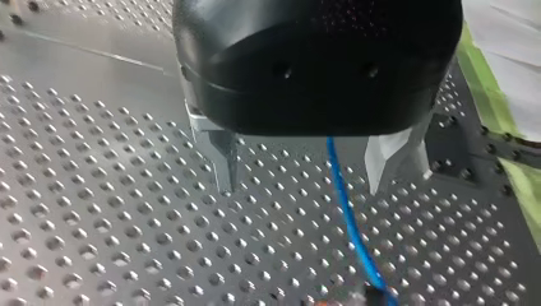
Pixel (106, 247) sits 242 millimeters from the camera.
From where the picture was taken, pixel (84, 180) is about 271 millimeters away.
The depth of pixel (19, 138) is 282 millimeters.
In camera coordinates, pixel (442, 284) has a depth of 285 millimeters.
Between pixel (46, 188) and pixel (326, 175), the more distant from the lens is pixel (326, 175).
